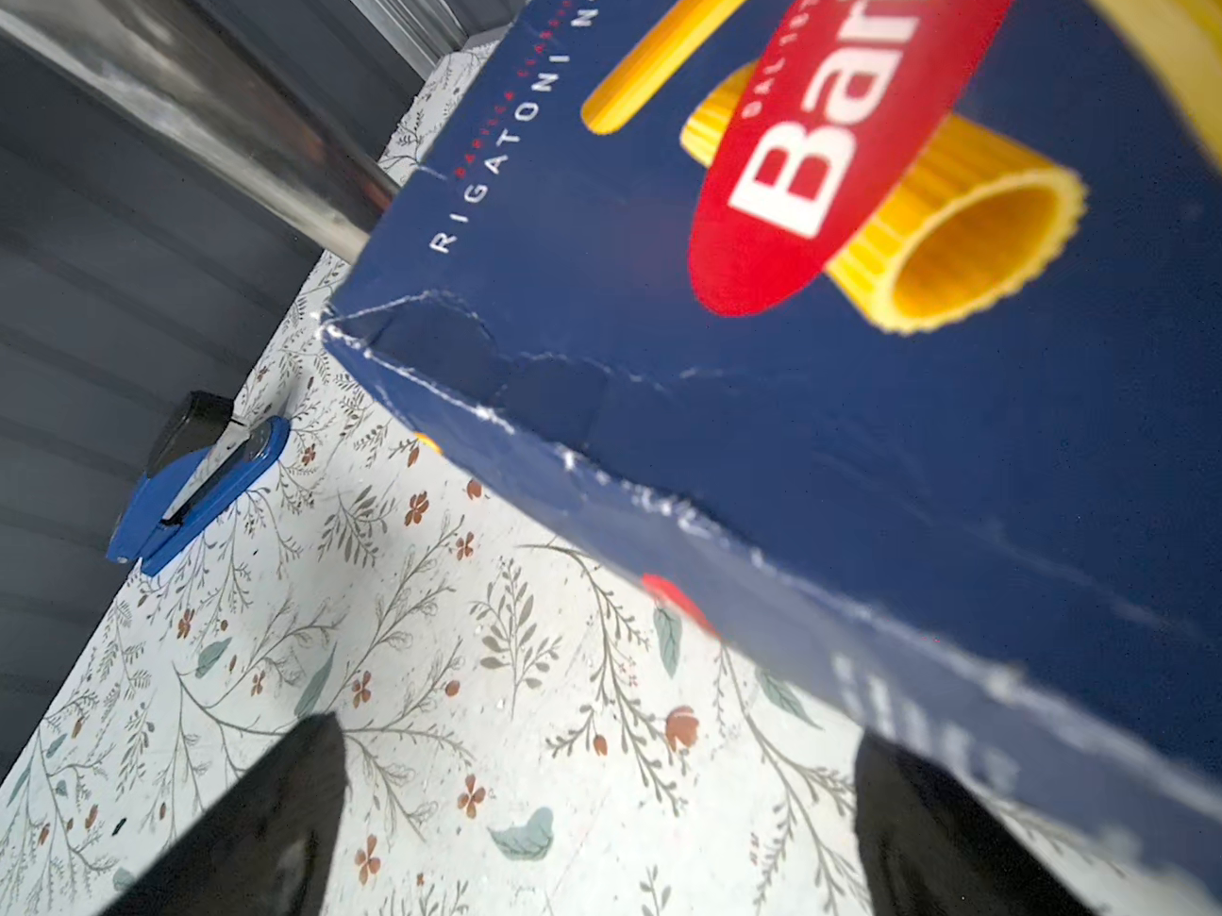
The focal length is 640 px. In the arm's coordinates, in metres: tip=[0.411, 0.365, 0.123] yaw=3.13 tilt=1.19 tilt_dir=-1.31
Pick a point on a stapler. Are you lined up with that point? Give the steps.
Stapler: at (194, 491)
Spot straight below the gripper: (818, 810)
Error right in the image ≈ -0.383 m
Error up in the image ≈ 0.194 m
Image right, in the arm's axes = (cos(yaw), sin(yaw)) = (cos(3.13), sin(3.13)) = (-1.000, 0.012)
Image up, in the arm's axes = (-sin(yaw), cos(yaw)) = (-0.012, -1.000)
Move = error right · image right + error up · image up = -0.383 · (-1.000, 0.012) + 0.194 · (-0.012, -1.000) = (0.381, -0.199) m
New position = tip + move = (0.411, 0.365) + (0.381, -0.199) = (0.792, 0.166) m
Length of the move = √(0.381² + (-0.199)²) = 0.430 m
Lined up (within 0.02 m)? 0.430 ≥ 0.02, so no
